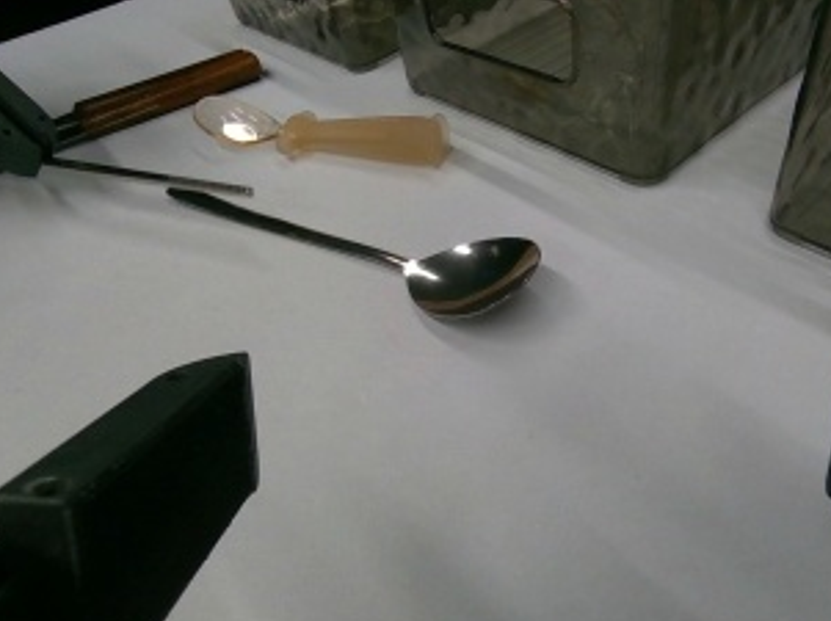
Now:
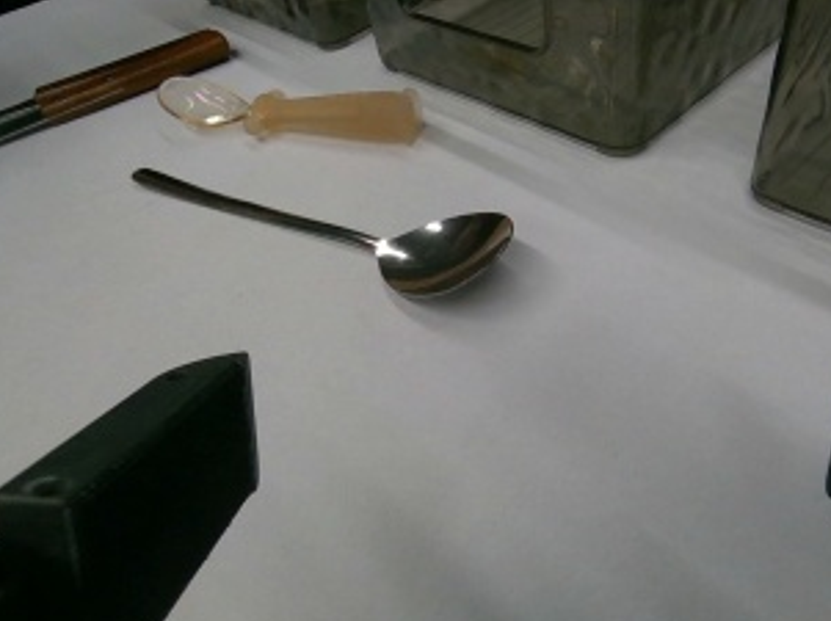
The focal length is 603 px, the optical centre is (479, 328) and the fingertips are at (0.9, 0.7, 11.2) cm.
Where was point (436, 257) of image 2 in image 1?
[464, 279]
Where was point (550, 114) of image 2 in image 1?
[574, 142]
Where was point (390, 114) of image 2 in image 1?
[418, 138]
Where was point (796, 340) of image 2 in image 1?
[812, 369]
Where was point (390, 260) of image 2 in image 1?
[418, 281]
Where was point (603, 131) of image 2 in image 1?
[625, 160]
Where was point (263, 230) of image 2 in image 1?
[294, 247]
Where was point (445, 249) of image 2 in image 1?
[474, 272]
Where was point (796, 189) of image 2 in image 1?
[814, 222]
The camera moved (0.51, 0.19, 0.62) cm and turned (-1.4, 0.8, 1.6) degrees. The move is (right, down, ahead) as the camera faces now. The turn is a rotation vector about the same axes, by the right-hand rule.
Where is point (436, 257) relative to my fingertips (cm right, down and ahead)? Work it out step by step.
In image 1: (464, 279)
Lens distortion: small
With the camera's turn undone = (464, 279) rotated by (1.4, -0.8, -1.6) degrees = (454, 265)
Shift in x = 454 - 436 = 18 px
Pixels from centre = 454 - 479 = -25 px
Depth = (focal length · move right - pixels from centre · move ahead) / shift = (603 · 0.51 - (-25) · 0.62) / 18 = (307.53 - (-15.5)) / 18 = 323.03 / 18 = 17.9 cm
Right of the camera = (x - centre x) · depth / focal length = (436 - 479) · 17.9 / 603 = -1.3 cm
Down from the camera = (y - centre y) · depth / focal length = (257 - 328) · 17.9 / 603 = -2.1 cm
From the fingertips = (right, down, depth) - fingertips = (-1.3, -2.1, 17.9) - (0.9, 0.7, 11.2) = (-2.2, -2.8, 6.7) cm
Between the fingers? no
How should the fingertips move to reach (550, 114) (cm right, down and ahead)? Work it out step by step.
In image 1: (574, 142)
Lens distortion: small
With the camera's turn undone = (574, 142) rotated by (1.4, -0.8, -1.6) degrees = (561, 124)
Shift in x = 561 - 550 = 11 px
Pixels from centre = 561 - 479 = 82 px
Depth = (focal length · move right - pixels from centre · move ahead) / shift = (603 · 0.51 - 82 · 0.62) / 11 = (307.53 - 50.84) / 11 = 256.69 / 11 = 23.3 cm
Right of the camera = (x - centre x) · depth / focal length = (550 - 479) · 23.3 / 603 = 2.7 cm
Down from the camera = (y - centre y) · depth / focal length = (114 - 328) · 23.3 / 603 = -8.3 cm
From the fingertips = (right, down, depth) - fingertips = (2.7, -8.3, 23.3) - (0.9, 0.7, 11.2) = (1.8, -9.0, 12.1) cm
Between the fingers? no
